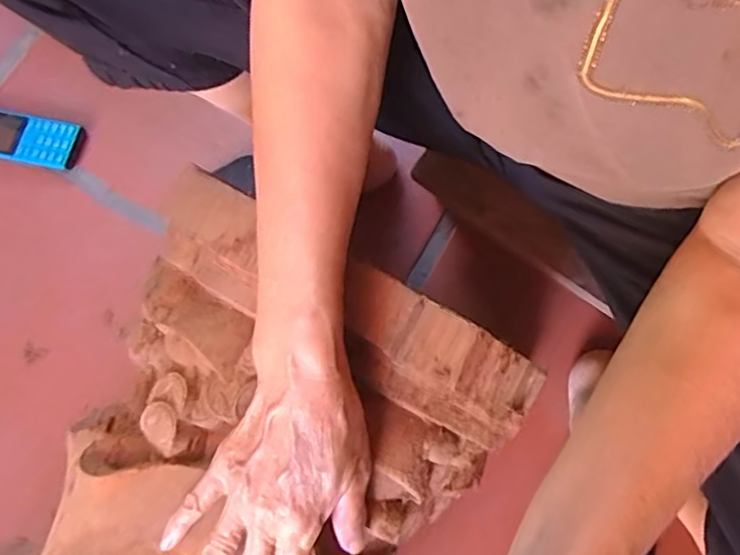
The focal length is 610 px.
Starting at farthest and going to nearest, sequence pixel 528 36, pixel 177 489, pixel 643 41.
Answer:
pixel 177 489 → pixel 528 36 → pixel 643 41

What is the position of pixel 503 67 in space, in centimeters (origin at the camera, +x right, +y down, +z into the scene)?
(6.5, -10.1, 28.1)

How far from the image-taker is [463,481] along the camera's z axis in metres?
0.44

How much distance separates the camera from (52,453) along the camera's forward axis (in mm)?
625

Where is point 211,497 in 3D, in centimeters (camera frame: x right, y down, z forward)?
(-9.1, 12.9, 38.4)

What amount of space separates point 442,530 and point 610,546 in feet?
1.15

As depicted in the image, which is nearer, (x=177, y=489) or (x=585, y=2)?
(x=585, y=2)

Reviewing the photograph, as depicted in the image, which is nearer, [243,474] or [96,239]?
[243,474]

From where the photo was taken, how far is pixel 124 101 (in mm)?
680

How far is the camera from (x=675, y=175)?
0.25m

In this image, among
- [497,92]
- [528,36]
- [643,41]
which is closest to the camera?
[643,41]

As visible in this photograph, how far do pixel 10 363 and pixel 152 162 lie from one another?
0.761 ft

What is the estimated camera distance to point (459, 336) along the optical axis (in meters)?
0.37

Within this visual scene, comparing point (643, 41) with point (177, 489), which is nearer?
point (643, 41)

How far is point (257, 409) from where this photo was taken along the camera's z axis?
0.36 m

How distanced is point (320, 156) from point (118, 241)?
0.41 metres

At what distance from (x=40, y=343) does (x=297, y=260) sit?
0.43 meters

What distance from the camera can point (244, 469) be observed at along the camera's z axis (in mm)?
357

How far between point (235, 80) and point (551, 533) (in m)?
0.35

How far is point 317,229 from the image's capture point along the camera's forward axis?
0.33m

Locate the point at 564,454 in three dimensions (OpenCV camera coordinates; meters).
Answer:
(0.091, 0.082, 0.277)

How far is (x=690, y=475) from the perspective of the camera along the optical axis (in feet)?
0.81
